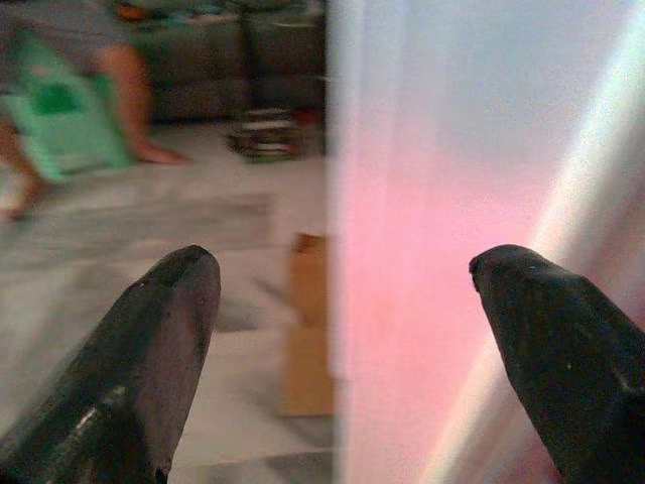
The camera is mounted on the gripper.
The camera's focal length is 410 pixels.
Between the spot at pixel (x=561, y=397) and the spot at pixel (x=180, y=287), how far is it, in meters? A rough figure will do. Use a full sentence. The Euclidean distance from the spot at pixel (x=180, y=287) to the spot at pixel (x=561, y=397) measures 0.07 m.
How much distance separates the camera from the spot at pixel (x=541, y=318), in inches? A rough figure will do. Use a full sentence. Along the camera's viewing axis, the spot at pixel (x=541, y=318) is 3 in out.
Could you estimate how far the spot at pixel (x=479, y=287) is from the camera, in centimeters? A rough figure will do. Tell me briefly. The depth of the spot at pixel (x=479, y=287) is 10 cm.
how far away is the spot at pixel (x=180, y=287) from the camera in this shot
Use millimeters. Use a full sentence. The distance between the lens and the spot at pixel (x=180, y=287) is 76 mm.
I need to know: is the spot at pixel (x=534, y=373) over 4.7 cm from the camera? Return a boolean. True
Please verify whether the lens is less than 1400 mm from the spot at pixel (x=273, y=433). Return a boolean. True
